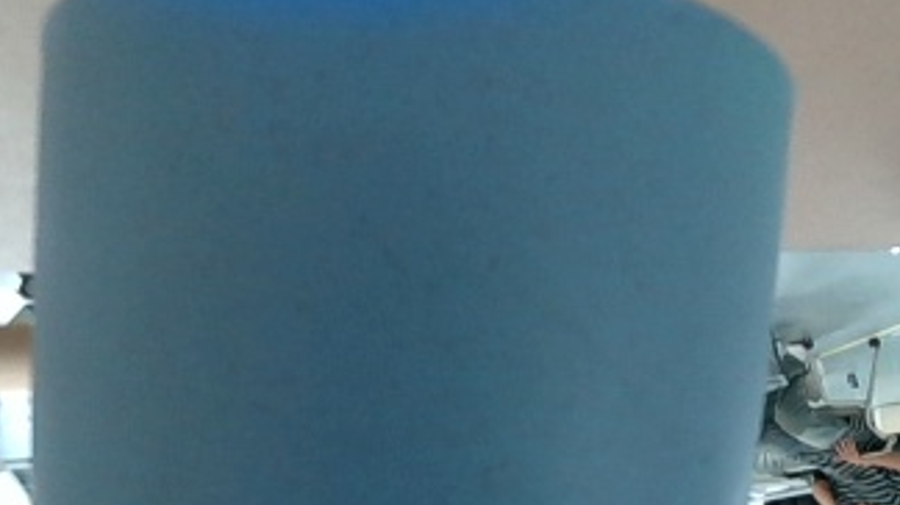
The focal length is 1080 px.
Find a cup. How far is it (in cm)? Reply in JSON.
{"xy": [387, 489], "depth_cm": 8.2}
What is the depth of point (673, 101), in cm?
8.3
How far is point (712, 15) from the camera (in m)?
0.085
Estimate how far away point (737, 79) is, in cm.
8.7
